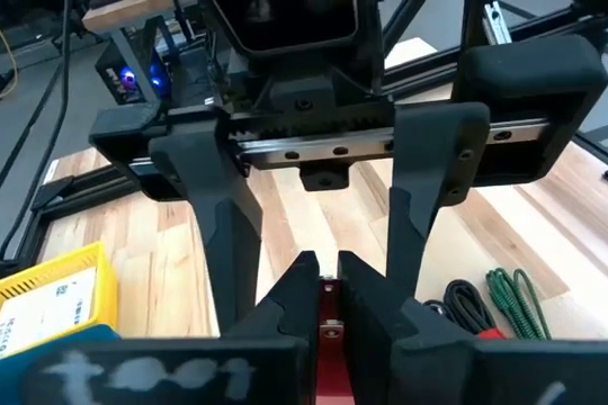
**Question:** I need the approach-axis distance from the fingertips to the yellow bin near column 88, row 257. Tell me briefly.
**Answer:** Something like 11.1 inches.

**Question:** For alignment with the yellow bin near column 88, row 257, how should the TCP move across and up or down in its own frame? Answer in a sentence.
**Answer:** Move the gripper 10.1 inches to the left and 5.8 inches down.

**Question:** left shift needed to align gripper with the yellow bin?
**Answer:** yes

